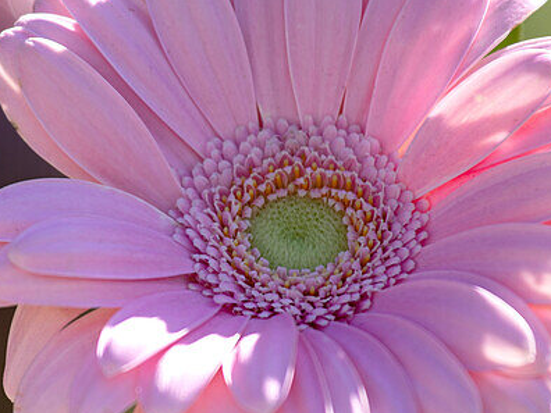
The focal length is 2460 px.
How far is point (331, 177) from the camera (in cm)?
29.8
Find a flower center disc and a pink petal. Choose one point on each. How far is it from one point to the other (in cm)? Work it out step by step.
Flower center disc: at (299, 221), depth ≈ 29.8 cm
Pink petal: at (320, 10), depth ≈ 29.6 cm
Difference in the image plane ≈ 2.5 cm
Depth difference = 29.8 − 29.6 = 0.2 cm
Distance = √(difference in the image plane² + depth difference²) = √(2.5² + 0.2²) = 2.5 cm
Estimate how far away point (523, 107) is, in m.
0.284
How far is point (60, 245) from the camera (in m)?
0.276
